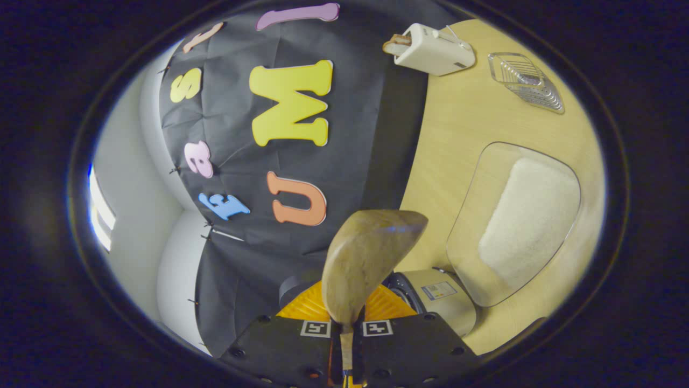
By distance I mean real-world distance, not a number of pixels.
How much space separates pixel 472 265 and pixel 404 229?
1.399 feet

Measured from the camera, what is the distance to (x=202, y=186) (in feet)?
2.53

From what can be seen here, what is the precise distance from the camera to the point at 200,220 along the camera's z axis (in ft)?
3.55

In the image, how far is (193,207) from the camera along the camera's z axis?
1089 mm

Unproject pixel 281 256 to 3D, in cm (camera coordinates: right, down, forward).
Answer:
(-39.3, 34.2, 107.0)

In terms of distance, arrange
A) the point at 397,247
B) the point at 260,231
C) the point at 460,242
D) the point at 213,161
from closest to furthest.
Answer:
the point at 397,247
the point at 460,242
the point at 213,161
the point at 260,231

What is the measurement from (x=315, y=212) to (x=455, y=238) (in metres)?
0.65

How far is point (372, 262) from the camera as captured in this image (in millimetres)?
72

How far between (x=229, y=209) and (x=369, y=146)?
0.86m

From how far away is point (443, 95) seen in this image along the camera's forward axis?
37.5 centimetres

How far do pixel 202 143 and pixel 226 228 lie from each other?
2.240ft

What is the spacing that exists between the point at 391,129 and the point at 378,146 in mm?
92

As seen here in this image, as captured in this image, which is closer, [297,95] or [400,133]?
[297,95]

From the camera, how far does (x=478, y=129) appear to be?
0.29 meters

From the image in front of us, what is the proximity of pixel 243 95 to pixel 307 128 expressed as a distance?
12.11 inches

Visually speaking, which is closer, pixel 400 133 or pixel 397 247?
pixel 397 247

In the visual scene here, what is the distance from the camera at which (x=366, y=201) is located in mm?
823

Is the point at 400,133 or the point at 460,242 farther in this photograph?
the point at 400,133

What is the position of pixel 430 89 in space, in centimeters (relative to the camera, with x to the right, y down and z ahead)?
(31.0, -48.2, 43.0)

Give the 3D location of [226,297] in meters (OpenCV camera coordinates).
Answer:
(-0.715, 0.611, 0.781)

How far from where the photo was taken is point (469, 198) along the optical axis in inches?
14.35

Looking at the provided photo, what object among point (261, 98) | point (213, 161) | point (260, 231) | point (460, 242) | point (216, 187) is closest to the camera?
point (460, 242)

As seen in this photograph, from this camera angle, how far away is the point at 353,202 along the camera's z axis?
82.8 centimetres
